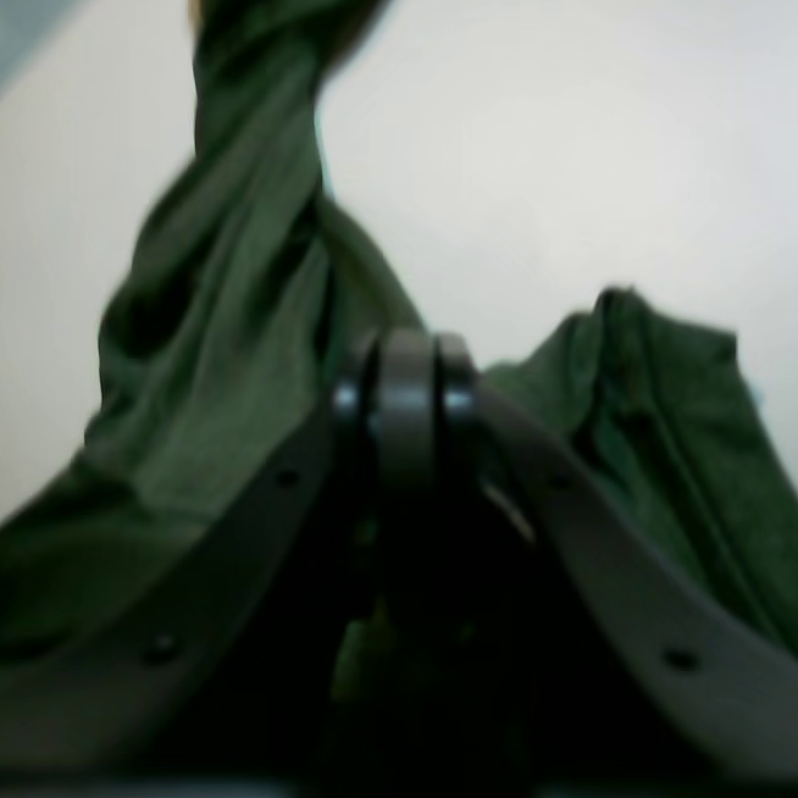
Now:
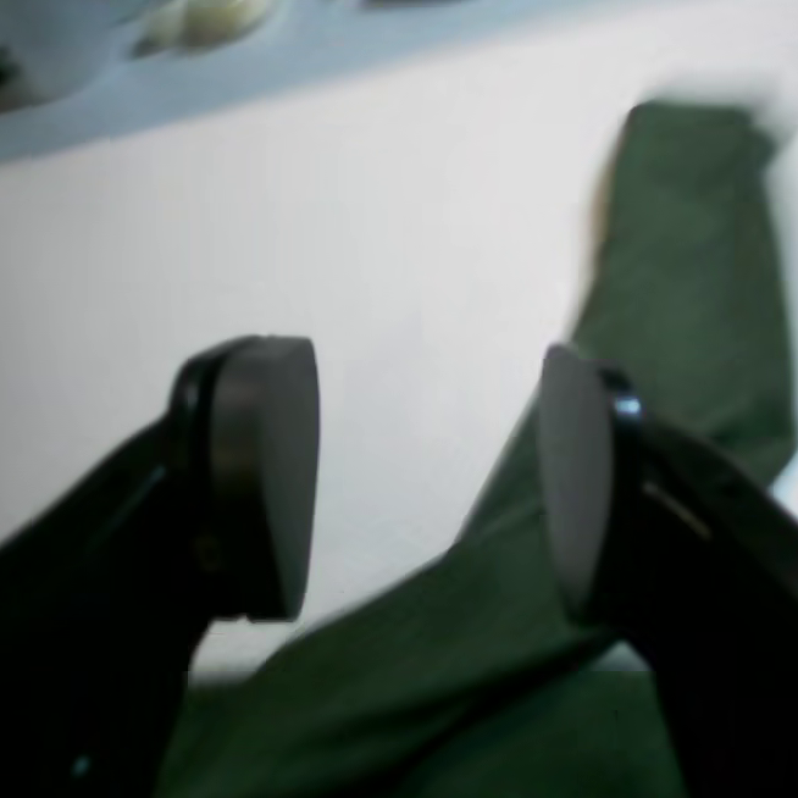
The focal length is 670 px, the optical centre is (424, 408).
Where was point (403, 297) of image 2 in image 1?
[95, 246]
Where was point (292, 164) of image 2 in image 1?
[8, 162]
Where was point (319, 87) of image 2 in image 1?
[17, 75]
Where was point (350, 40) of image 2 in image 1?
[33, 14]
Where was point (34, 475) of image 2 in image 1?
out of view
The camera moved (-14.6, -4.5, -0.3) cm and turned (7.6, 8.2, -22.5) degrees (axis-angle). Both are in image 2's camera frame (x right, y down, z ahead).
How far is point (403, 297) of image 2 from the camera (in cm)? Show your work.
Match in image 1: (95, 246)
Lens distortion: small
With the camera's turn undone = (95, 246) rotated by (-7.6, -8.2, 22.5) degrees = (60, 191)
Shift in x = 60 - 403 = -343 px
Pixels from centre = 60 - 424 = -364 px
Depth = (focal length * move right - pixels from centre * move ahead) / shift = (670 * (-14.6) - (-364) * (-0.3)) / (-343) = (-9782 - 109.2) / (-343) = -9891.2 / (-343) = 28.8 cm
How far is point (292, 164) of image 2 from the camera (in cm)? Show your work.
Match in image 1: (8, 162)
Lens distortion: small
With the camera's turn undone = (8, 162) rotated by (-7.6, -8.2, 22.5) degrees = (12, 78)
Shift in x = 12 - 292 = -280 px
Pixels from centre = 12 - 424 = -412 px
Depth = (focal length * move right - pixels from centre * move ahead) / shift = (670 * (-14.6) - (-412) * (-0.3)) / (-280) = (-9782 - 123.6) / (-280) = -9905.6 / (-280) = 35.4 cm
